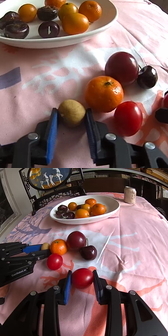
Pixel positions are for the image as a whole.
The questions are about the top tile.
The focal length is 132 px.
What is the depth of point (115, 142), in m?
0.071
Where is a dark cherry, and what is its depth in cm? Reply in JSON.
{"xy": [147, 77], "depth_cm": 13.5}
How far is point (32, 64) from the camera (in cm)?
16.8
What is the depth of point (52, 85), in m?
0.149
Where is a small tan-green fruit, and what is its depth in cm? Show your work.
Pixel: (71, 115)
Edges: (58, 107), (82, 119)
Size in the image = √((82 - 58)² + (119 - 107)²) = 27 px
Physical size ≈ 2.3 cm
Depth = focal length · physical size / size in the image = 132 · 2.3 / 27 = 11.2 cm
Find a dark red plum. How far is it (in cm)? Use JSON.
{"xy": [122, 68], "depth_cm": 13.0}
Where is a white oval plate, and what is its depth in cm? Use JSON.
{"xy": [105, 28], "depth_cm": 16.7}
